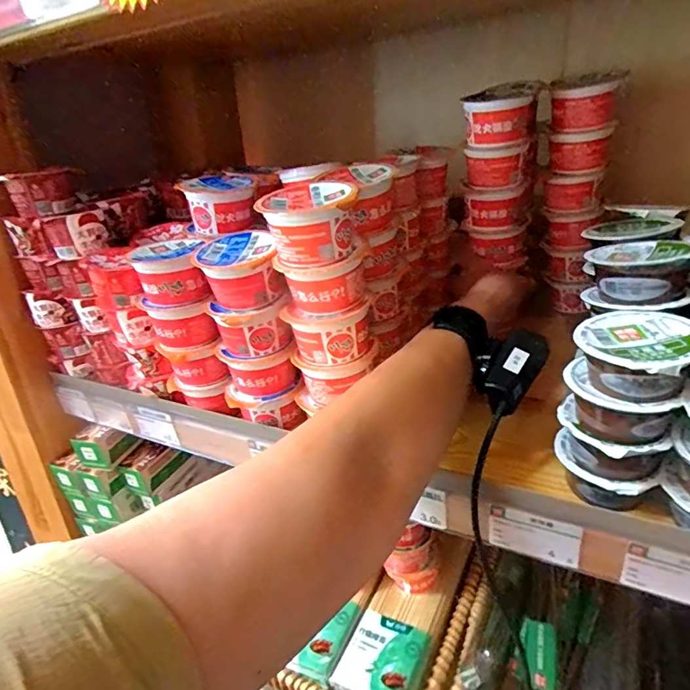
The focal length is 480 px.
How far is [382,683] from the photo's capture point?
51.0 cm

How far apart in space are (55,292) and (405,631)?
1.810ft

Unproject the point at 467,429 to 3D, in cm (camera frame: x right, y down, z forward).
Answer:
(10.6, 7.4, 41.7)

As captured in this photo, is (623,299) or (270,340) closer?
(623,299)

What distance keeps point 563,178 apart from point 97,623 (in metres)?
0.563

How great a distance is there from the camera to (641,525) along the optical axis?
0.299 metres

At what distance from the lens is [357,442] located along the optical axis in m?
0.264

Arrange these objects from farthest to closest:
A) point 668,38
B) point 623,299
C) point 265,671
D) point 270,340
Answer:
1. point 668,38
2. point 270,340
3. point 623,299
4. point 265,671

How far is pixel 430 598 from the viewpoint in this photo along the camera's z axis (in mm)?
593

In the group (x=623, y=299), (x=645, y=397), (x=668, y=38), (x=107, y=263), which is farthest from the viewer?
(x=668, y=38)

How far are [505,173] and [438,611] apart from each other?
1.692 ft

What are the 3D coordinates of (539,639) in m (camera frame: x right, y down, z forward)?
(0.217, 0.330, 0.536)

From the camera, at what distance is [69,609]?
152 mm

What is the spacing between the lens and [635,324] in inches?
12.17

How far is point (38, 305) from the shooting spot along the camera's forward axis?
20.61 inches

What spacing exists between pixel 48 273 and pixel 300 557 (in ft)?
1.524

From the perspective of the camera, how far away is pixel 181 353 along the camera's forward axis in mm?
430

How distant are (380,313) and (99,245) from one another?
29.0 centimetres

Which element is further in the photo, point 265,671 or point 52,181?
point 52,181

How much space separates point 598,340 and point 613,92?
0.317 meters

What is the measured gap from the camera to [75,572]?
0.535 ft

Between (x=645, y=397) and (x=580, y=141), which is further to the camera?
(x=580, y=141)

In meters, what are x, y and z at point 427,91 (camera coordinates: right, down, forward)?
(0.122, -0.373, 0.705)
